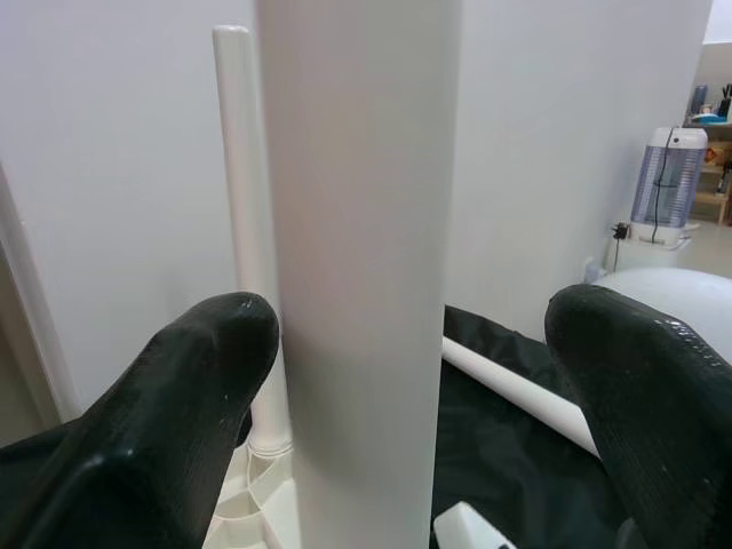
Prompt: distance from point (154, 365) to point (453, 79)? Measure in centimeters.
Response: 7.0cm

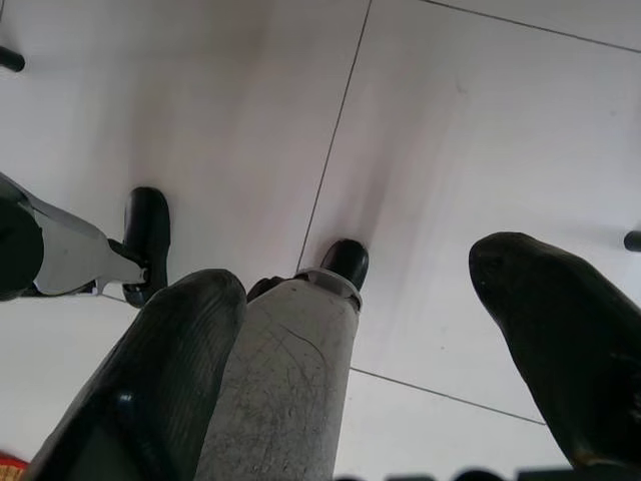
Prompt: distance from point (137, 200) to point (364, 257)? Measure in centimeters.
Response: 35.6cm

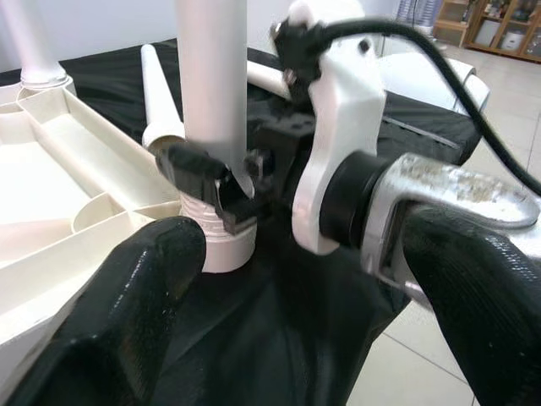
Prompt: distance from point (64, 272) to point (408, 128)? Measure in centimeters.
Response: 41.7cm

